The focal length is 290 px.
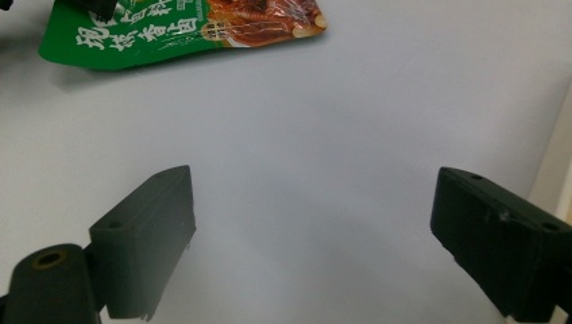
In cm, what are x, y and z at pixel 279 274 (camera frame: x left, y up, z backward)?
(0.3, -5.8, -15.0)

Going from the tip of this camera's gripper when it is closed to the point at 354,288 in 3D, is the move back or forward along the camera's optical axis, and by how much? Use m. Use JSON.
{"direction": "forward", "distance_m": 0.032}

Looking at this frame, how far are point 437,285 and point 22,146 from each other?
0.275m

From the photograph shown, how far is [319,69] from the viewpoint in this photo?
0.225 meters

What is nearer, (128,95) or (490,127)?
(490,127)

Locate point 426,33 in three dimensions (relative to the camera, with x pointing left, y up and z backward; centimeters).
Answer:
(-11.7, 10.6, -24.1)

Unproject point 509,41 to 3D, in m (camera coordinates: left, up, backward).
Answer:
(-0.177, 0.095, -0.230)

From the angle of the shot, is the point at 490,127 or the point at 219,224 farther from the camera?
the point at 490,127

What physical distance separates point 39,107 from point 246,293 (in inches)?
8.42

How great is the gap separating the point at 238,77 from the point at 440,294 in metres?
0.190

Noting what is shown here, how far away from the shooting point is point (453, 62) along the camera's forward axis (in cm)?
22.1

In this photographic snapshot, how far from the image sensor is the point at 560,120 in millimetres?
187

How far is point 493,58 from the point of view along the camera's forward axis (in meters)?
0.221

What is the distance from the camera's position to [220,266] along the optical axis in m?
0.154

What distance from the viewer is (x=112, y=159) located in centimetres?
19.3

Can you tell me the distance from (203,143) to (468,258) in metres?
0.160

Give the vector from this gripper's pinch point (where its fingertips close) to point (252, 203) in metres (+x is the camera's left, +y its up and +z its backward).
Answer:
(0.028, -0.018, -0.059)

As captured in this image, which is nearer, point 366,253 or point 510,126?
point 366,253

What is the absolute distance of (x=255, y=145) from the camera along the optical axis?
19.2 cm

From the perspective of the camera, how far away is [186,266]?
0.508 feet

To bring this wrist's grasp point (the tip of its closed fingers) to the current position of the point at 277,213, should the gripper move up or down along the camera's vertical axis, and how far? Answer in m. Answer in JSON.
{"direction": "down", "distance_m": 0.023}

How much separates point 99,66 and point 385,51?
0.225 meters

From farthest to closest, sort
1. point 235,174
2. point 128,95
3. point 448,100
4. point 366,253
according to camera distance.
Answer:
point 128,95 > point 448,100 > point 235,174 > point 366,253

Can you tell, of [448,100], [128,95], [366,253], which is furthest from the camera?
[128,95]

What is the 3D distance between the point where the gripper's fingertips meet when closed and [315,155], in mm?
74

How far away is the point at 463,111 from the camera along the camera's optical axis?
0.197 m

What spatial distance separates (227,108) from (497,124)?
0.181m
